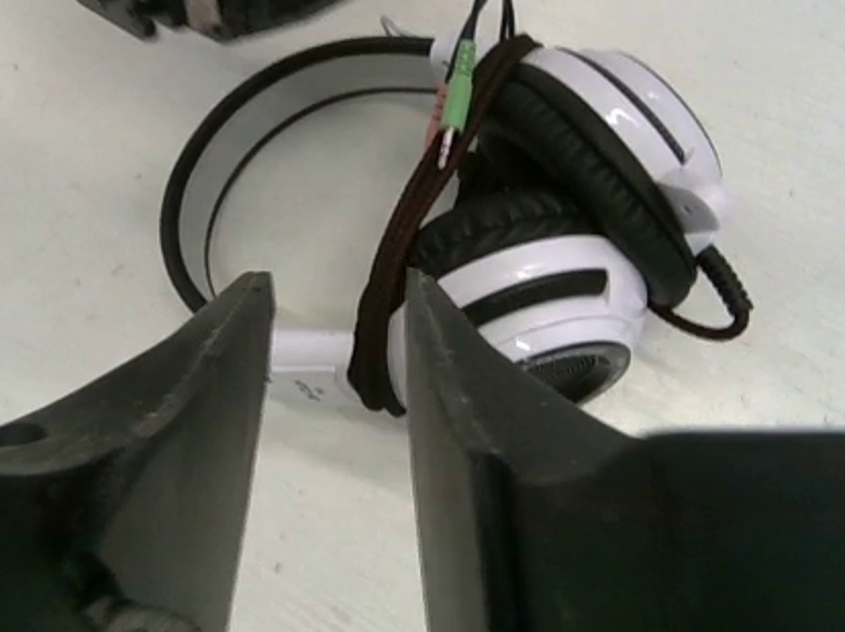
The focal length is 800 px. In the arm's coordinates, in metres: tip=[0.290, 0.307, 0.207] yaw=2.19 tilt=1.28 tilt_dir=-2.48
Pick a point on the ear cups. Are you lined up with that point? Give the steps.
Ear cups: pixel (615, 255)
Spot straight below the gripper: (418, 421)
Gap right in the image ~ 0.069 m
Gap up in the image ~ 0.039 m
Image right, in the arm's axes = (cos(yaw), sin(yaw)) = (cos(2.19), sin(2.19)) = (-0.580, 0.814)
Image up, in the arm's axes = (-sin(yaw), cos(yaw)) = (-0.814, -0.580)
Move = gap right * image right + gap up * image up = 0.069 * (-0.580, 0.814) + 0.039 * (-0.814, -0.580) = (-0.072, 0.034) m
Goal = tip + move = (0.290, 0.307) + (-0.072, 0.034) = (0.218, 0.341) m
Length of the move = sqrt((-0.072)**2 + 0.034**2) = 0.080 m
Lined up (within 0.02 m)? 0.080 >= 0.02, so no
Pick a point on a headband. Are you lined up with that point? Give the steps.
Headband: pixel (207, 143)
Spot straight below the gripper: (418, 421)
Gap right in the image ~ -0.085 m
Gap up in the image ~ 0.111 m
Image right, in the arm's axes = (cos(yaw), sin(yaw)) = (cos(2.19), sin(2.19)) = (-0.580, 0.814)
Image up, in the arm's axes = (-sin(yaw), cos(yaw)) = (-0.814, -0.580)
Move = gap right * image right + gap up * image up = -0.085 * (-0.580, 0.814) + 0.111 * (-0.814, -0.580) = (-0.041, -0.134) m
Goal = tip + move = (0.290, 0.307) + (-0.041, -0.134) = (0.249, 0.173) m
Length of the move = sqrt((-0.041)**2 + (-0.134)**2) = 0.140 m
Lined up (within 0.02 m)? 0.140 >= 0.02, so no
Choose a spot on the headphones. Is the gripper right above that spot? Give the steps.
Headphones: pixel (574, 174)
Spot straight below the gripper: (418, 421)
Gap right in the image ~ 0.057 m
Gap up in the image ~ 0.063 m
Image right, in the arm's axes = (cos(yaw), sin(yaw)) = (cos(2.19), sin(2.19)) = (-0.580, 0.814)
Image up, in the arm's axes = (-sin(yaw), cos(yaw)) = (-0.814, -0.580)
Move = gap right * image right + gap up * image up = 0.057 * (-0.580, 0.814) + 0.063 * (-0.814, -0.580) = (-0.084, 0.010) m
Goal = tip + move = (0.290, 0.307) + (-0.084, 0.010) = (0.206, 0.317) m
Length of the move = sqrt((-0.084)**2 + 0.010**2) = 0.085 m
Lined up (within 0.02 m)? 0.085 >= 0.02, so no
